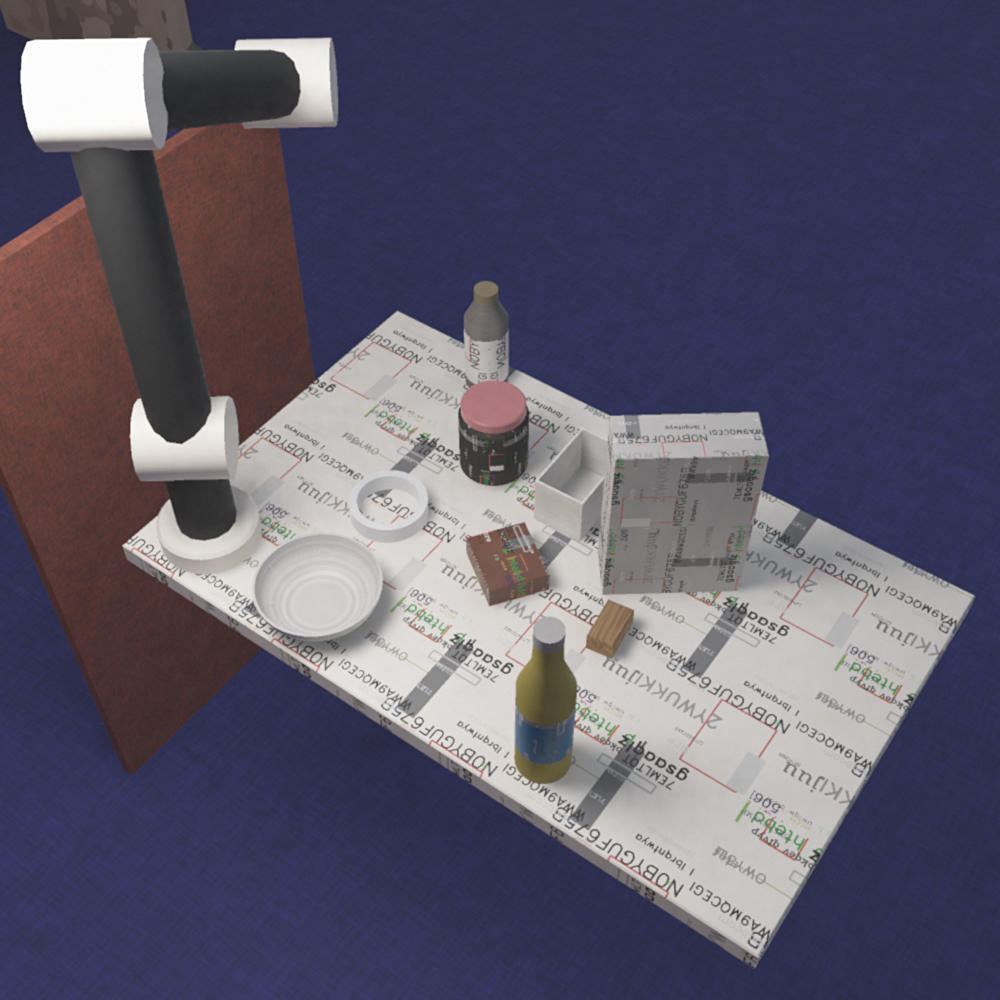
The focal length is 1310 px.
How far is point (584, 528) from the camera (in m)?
1.552
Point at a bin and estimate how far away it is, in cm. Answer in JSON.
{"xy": [576, 482], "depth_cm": 161.8}
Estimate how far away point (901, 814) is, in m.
2.141
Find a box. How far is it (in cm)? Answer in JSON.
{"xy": [679, 501], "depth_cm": 138.7}
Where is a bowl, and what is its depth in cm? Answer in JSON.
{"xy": [317, 586], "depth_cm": 151.0}
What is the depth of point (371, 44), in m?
3.714
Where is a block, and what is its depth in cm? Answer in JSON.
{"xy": [609, 629], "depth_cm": 144.2}
